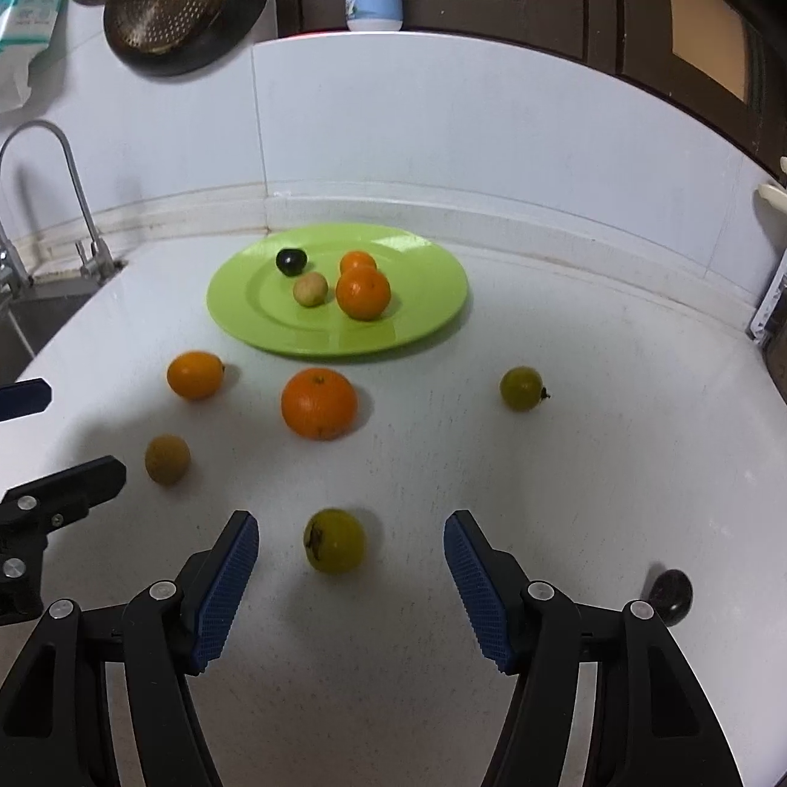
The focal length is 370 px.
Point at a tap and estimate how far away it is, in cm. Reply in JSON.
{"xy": [102, 266], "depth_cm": 38.6}
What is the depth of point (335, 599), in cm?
15.3
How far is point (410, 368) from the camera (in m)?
0.246
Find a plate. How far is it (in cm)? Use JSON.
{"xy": [249, 299], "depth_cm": 29.1}
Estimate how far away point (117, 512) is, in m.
0.179
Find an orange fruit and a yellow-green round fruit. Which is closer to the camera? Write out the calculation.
Orange fruit: pixel (320, 402), depth ≈ 19.0 cm
Yellow-green round fruit: pixel (333, 539), depth ≈ 14.7 cm
Comparison: 14.7 < 19.0
Closer to the camera: yellow-green round fruit
